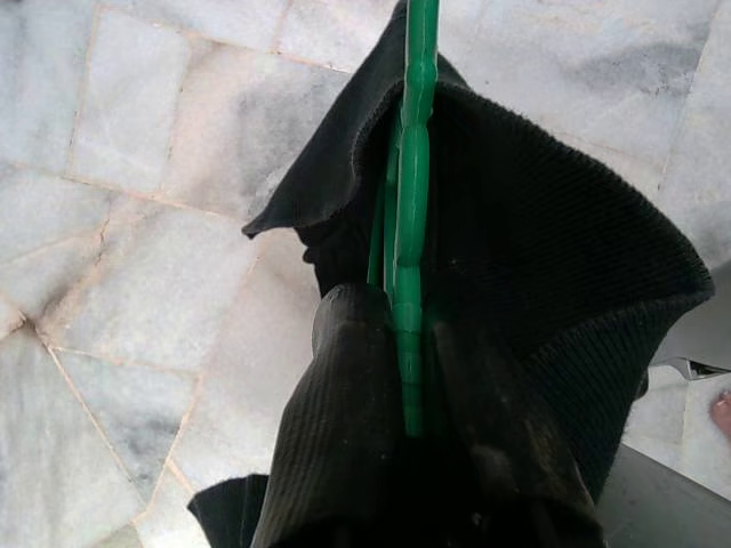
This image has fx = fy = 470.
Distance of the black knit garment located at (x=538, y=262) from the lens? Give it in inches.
Roughly 4 inches from the viewpoint.
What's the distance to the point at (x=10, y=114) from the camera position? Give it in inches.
The point at (x=10, y=114) sits about 26 inches away.
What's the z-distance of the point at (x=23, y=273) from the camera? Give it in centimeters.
That's 66 centimeters.
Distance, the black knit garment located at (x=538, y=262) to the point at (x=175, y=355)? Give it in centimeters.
Around 64 centimeters, point to point.
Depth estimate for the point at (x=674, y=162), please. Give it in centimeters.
It's 64 centimeters away.
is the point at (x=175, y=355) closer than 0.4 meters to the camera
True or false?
False.
